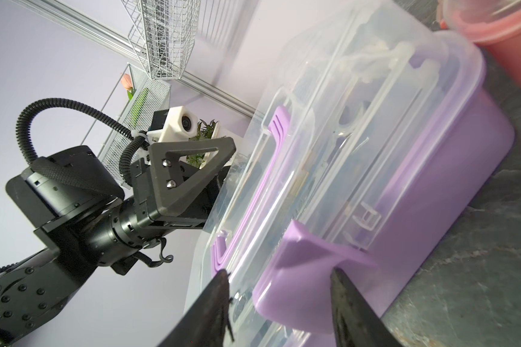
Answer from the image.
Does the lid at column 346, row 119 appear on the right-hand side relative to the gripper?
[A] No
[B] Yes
B
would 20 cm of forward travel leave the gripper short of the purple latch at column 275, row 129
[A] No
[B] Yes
A
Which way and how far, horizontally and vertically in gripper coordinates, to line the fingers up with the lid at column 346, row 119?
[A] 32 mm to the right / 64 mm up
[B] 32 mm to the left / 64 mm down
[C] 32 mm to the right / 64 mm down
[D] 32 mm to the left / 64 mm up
A
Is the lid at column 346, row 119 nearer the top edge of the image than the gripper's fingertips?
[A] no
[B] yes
B
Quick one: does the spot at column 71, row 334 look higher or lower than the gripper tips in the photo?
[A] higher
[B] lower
B
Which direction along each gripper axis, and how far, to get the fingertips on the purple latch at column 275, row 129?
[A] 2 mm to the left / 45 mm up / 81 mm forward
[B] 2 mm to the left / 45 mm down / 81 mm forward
A
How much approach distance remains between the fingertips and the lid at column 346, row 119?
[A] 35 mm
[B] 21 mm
A
